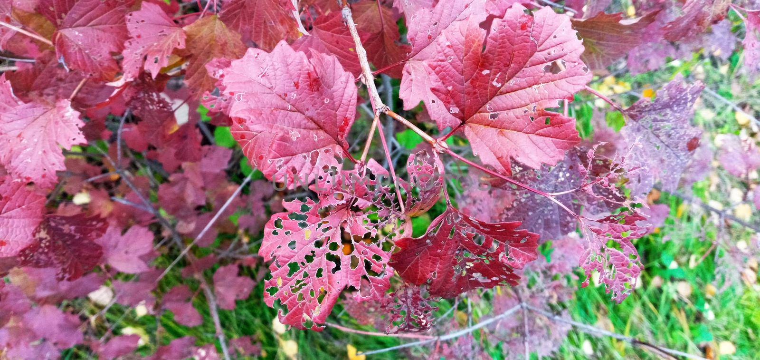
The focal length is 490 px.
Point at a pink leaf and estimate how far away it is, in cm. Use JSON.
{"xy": [502, 83], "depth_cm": 21.3}
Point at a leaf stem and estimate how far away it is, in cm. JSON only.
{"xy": [391, 167], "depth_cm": 22.2}
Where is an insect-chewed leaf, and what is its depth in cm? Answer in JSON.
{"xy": [463, 254], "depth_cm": 23.6}
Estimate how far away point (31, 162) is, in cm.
28.6
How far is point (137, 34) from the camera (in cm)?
27.1
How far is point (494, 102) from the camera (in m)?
0.217
